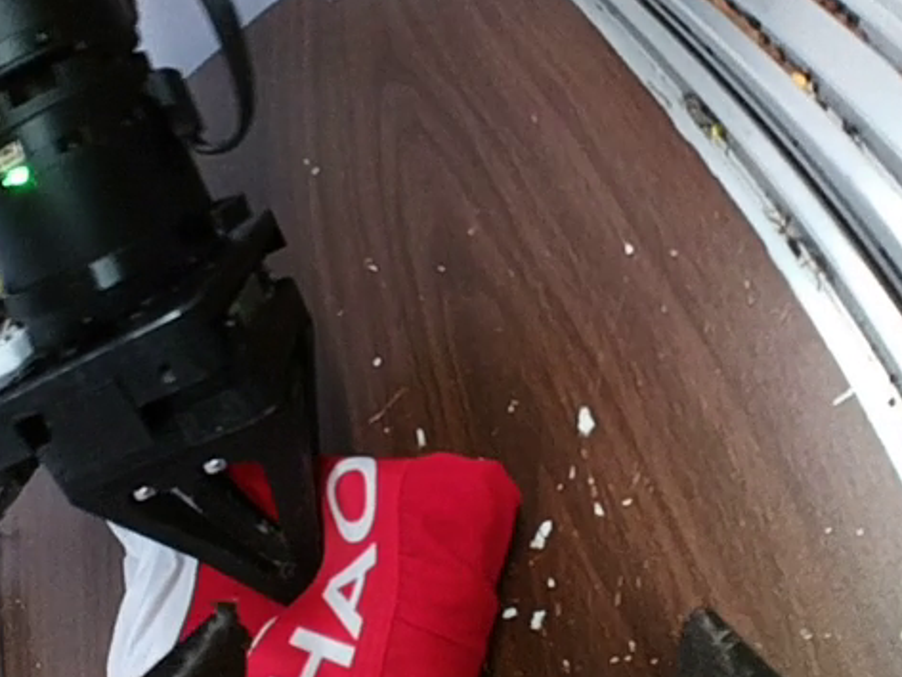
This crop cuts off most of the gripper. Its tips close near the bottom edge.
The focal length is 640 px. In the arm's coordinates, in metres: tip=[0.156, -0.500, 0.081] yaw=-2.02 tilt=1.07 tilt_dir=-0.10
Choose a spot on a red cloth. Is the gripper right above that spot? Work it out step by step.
Red cloth: at (379, 649)
Where the gripper would land: (600, 647)
Offset right in the picture ~ -0.042 m
Offset up in the picture ~ 0.000 m
Picture right, in the arm's axes = (cos(yaw), sin(yaw)) = (cos(-2.02), sin(-2.02)) = (-0.434, -0.901)
Picture up, in the arm's axes = (-sin(yaw), cos(yaw)) = (0.901, -0.434)
Move = offset right * picture right + offset up * picture up = -0.042 * (-0.434, -0.901) + 0.000 * (0.901, -0.434) = (0.018, 0.038) m
Target = tip + move = (0.156, -0.500) + (0.018, 0.038) = (0.174, -0.462) m
Length of the move = sqrt(0.018**2 + 0.038**2) = 0.042 m
Lined up (within 0.02 m)? 0.042 >= 0.02, so no
